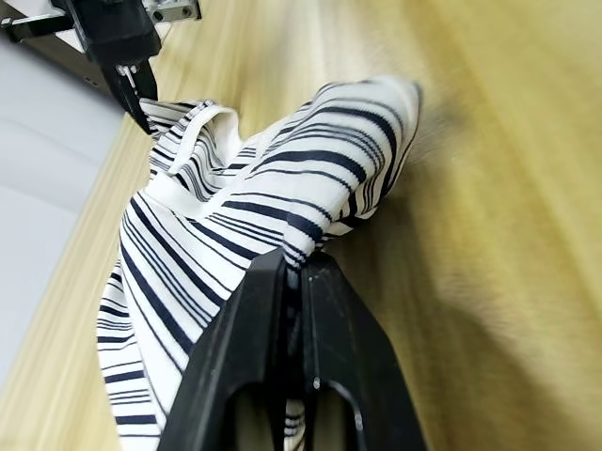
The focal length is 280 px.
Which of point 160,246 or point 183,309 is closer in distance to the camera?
point 183,309

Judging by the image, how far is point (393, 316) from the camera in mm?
96

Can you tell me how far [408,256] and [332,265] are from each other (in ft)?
0.121

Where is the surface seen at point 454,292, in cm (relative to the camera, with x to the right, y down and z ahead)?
(4.7, 1.6, 8.8)

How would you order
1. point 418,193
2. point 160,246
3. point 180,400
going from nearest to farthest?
point 180,400
point 418,193
point 160,246

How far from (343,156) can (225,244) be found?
2.65 inches

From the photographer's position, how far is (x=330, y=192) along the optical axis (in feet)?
0.268

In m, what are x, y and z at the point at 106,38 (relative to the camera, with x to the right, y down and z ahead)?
(-0.125, -0.130, 0.180)

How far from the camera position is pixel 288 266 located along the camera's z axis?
0.078 meters

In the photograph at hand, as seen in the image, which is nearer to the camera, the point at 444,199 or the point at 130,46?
the point at 444,199

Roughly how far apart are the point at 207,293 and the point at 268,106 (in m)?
0.162

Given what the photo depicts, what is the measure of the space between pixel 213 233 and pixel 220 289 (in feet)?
0.098

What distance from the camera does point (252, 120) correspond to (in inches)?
9.03

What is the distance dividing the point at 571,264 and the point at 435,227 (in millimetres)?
36

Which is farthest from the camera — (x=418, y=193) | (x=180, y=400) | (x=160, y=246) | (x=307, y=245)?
(x=160, y=246)

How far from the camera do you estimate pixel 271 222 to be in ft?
0.350

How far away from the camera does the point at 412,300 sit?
0.309 feet

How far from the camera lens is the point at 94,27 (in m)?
0.179

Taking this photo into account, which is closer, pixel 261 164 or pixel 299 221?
pixel 299 221

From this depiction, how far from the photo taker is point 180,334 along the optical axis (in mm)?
116

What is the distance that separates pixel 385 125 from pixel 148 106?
0.233 m

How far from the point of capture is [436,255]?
0.094 meters

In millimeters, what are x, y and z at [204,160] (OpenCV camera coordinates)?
(-73, -61, 212)
